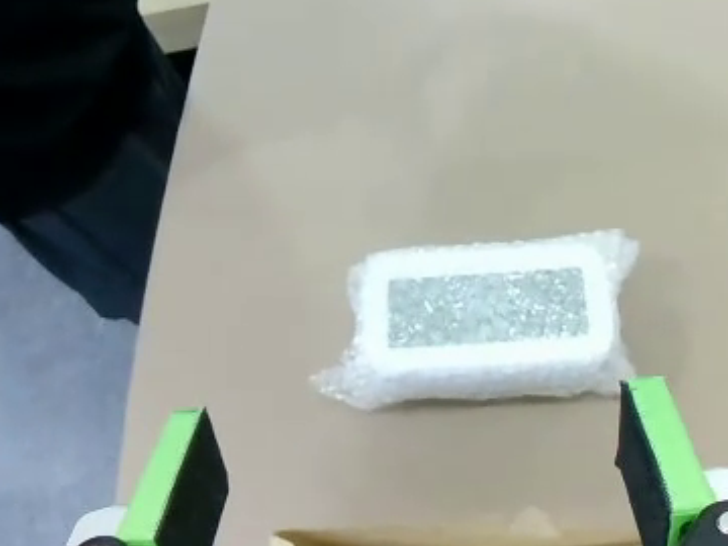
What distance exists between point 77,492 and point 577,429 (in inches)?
52.45

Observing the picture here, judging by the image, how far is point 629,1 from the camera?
1.748 feet

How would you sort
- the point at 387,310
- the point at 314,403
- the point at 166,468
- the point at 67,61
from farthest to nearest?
1. the point at 67,61
2. the point at 314,403
3. the point at 387,310
4. the point at 166,468

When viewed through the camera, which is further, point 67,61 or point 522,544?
point 67,61

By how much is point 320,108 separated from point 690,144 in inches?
10.76

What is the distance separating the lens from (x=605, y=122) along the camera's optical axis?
1.615 ft

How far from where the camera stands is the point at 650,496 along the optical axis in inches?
4.69

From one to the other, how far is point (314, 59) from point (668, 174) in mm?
286

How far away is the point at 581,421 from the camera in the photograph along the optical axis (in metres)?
0.41

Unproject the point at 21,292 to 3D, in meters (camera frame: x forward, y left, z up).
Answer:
(1.701, 0.854, -0.061)

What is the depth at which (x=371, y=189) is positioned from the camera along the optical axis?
1.665ft

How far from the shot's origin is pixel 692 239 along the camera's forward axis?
0.44 metres

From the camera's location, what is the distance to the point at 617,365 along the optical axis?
1.265 ft

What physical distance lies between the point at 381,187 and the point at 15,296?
4.885 feet

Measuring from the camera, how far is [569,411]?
41.9cm

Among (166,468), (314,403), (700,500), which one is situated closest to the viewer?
(700,500)

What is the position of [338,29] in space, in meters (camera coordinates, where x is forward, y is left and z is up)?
(0.575, 0.022, 0.197)

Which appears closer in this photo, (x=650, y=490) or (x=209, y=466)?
(x=650, y=490)

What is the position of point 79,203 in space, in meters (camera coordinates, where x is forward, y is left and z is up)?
(0.706, 0.289, 0.066)

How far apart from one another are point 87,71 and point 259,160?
222mm

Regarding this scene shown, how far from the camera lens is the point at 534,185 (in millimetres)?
483

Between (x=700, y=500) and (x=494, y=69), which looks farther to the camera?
(x=494, y=69)

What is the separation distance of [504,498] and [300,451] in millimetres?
126
